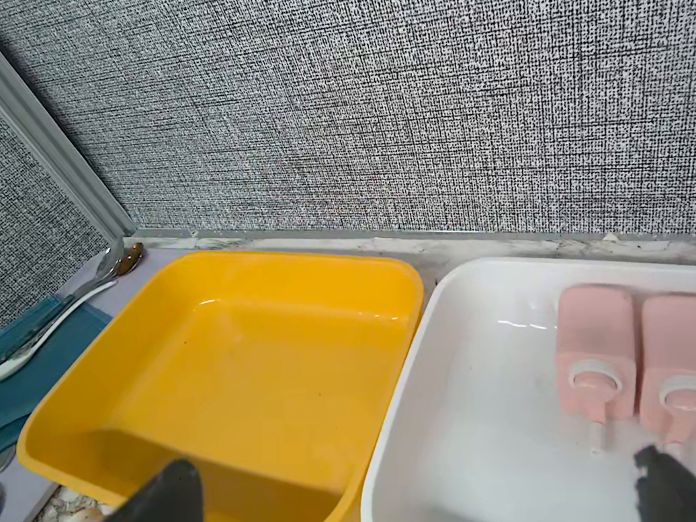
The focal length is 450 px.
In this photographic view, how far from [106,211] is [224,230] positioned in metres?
0.245

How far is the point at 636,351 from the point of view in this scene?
30.4cm

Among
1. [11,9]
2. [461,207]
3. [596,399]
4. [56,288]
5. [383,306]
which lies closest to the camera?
[596,399]

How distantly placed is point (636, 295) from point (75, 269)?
0.893 m

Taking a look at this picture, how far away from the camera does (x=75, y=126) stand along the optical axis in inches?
31.23

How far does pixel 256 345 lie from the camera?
1.805 feet

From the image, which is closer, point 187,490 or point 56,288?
point 187,490

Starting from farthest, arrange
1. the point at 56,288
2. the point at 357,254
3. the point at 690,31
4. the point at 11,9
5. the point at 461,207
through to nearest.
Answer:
the point at 56,288
the point at 11,9
the point at 357,254
the point at 461,207
the point at 690,31

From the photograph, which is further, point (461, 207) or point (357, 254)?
point (357, 254)

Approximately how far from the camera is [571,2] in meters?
0.364

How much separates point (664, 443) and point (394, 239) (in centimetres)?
37.7

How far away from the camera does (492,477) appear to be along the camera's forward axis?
1.162ft

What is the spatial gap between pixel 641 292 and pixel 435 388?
0.186 m

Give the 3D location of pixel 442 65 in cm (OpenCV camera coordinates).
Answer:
(10.1, -19.3, 45.6)

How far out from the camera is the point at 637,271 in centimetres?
33.3

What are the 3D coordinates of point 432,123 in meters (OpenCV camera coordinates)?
(0.099, -0.148, 0.503)

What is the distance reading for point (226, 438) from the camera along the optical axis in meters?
0.481

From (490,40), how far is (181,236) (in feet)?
2.003

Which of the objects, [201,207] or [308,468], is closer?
[308,468]

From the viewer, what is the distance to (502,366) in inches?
16.15

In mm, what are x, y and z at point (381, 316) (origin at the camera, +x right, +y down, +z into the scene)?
(39, 54, 492)

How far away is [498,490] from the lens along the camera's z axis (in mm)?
347

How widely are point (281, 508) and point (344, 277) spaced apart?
0.204m
